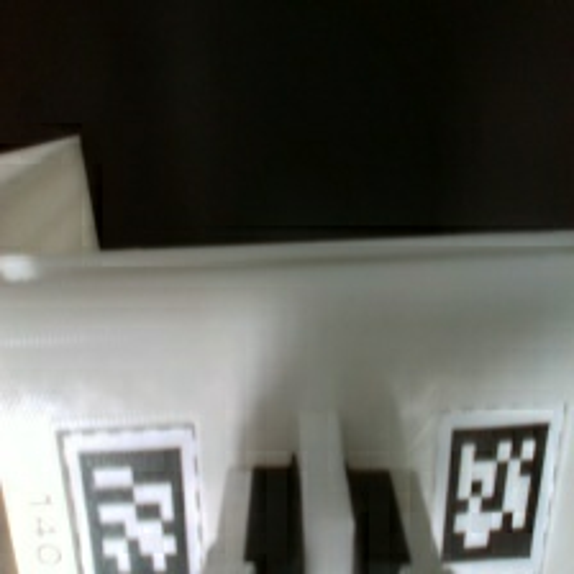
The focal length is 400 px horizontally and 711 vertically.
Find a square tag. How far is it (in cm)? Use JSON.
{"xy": [498, 470], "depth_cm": 8.1}
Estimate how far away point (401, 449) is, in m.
0.079
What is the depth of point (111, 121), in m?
0.126
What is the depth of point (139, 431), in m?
0.076
